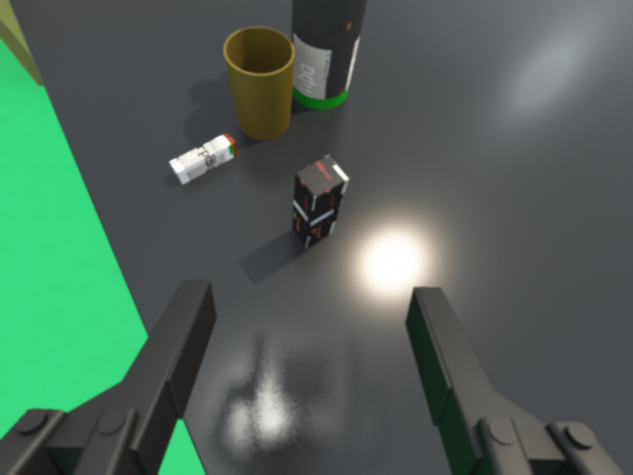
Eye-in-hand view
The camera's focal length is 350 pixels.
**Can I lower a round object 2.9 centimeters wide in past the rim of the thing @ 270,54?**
yep

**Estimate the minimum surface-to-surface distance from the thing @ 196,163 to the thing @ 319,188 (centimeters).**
10.0

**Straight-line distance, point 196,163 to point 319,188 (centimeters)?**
14.9

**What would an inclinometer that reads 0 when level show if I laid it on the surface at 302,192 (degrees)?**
90

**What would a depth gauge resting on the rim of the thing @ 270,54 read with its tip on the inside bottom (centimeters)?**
8.3

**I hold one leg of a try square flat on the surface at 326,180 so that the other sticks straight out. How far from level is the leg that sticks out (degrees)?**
90

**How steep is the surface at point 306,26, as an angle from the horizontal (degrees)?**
90

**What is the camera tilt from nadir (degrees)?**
24

